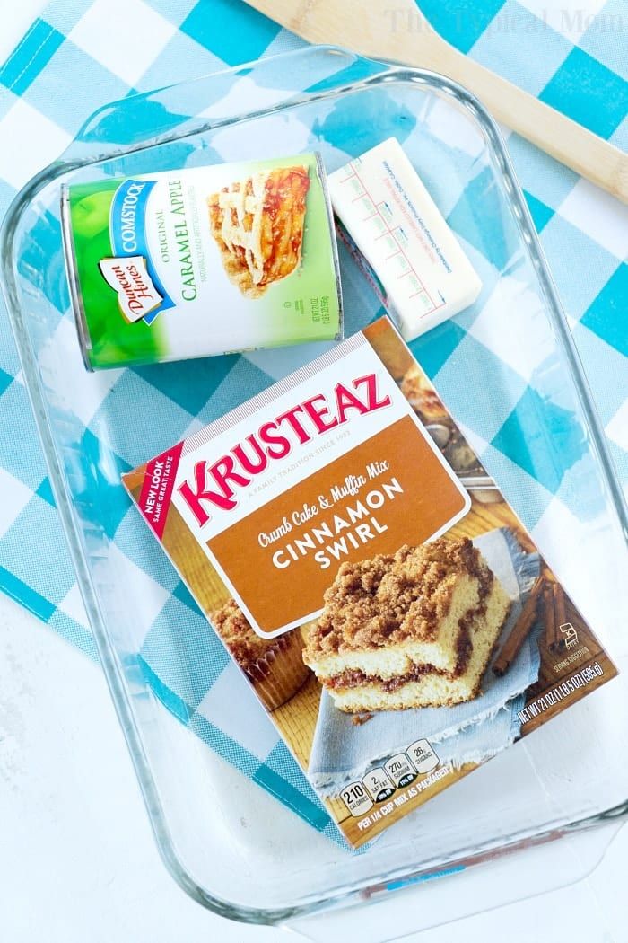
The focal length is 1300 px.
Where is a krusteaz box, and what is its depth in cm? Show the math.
Pixel: (368, 582)
Opposite edges: (251, 400), (485, 759)
Apparent size = sqrt((485 - 251)**2 + (759 - 400)**2) = 429 px
Physical size ~ 18.4 cm
Distance = focal length * physical size / apparent size = 1300 * 18.4 / 429 = 55.8 cm
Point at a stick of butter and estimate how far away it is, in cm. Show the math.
Pixel: (402, 240)
Opposite edges: (359, 158), (443, 319)
Apparent size = sqrt((443 - 359)**2 + (319 - 158)**2) = 182 px
Physical size ~ 7.8 cm
Distance = focal length * physical size / apparent size = 1300 * 7.8 / 182 = 55.7 cm
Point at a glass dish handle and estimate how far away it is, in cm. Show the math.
Pixel: (215, 100)
Opposite edges: (69, 145), (388, 66)
Apparent size = sqrt((388 - 69)**2 + (145 - 66)**2) = 329 px
Physical size ~ 14.8 cm
Distance = focal length * physical size / apparent size = 1300 * 14.8 / 329 = 58.5 cm
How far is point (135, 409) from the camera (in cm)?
58.7
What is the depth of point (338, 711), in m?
0.56
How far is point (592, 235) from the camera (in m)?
0.59
